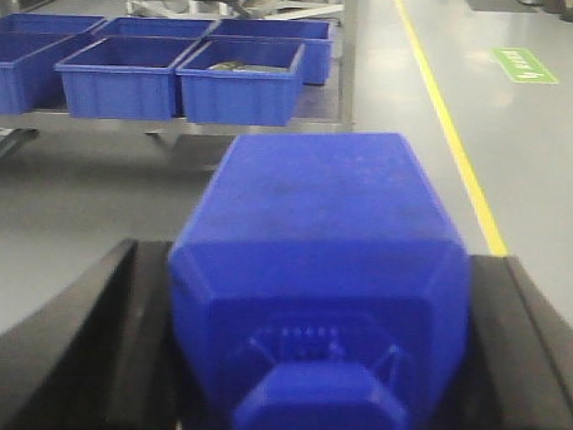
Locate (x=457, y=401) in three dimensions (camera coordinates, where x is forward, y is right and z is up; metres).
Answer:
(0.093, 0.025, -0.027)

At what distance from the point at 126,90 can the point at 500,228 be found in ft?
4.214

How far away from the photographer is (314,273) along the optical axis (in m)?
0.085

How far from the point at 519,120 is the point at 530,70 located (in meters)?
0.791

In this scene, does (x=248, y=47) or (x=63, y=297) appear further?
(x=248, y=47)

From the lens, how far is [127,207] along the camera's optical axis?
2200mm

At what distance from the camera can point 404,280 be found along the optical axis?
0.273 ft

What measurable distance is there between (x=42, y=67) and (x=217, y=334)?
2.139m

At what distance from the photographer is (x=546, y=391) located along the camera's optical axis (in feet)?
0.250

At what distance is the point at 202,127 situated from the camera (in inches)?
73.73

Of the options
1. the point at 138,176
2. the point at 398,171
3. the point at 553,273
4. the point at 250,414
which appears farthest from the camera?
the point at 138,176

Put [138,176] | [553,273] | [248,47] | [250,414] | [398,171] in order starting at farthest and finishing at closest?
[138,176]
[248,47]
[553,273]
[398,171]
[250,414]

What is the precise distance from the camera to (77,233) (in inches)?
81.49

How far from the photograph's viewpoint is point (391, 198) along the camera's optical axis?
0.102m

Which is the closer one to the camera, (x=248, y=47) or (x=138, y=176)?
(x=248, y=47)

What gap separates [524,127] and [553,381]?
291.8cm

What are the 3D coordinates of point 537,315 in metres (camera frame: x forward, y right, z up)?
(0.092, 0.037, -0.015)

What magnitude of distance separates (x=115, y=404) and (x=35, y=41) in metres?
2.430

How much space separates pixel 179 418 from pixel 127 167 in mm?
2472

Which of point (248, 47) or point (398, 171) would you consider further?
point (248, 47)

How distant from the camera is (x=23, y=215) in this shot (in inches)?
85.70

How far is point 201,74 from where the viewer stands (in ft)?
5.881

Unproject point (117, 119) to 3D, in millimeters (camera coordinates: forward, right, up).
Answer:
(1908, -524, 296)
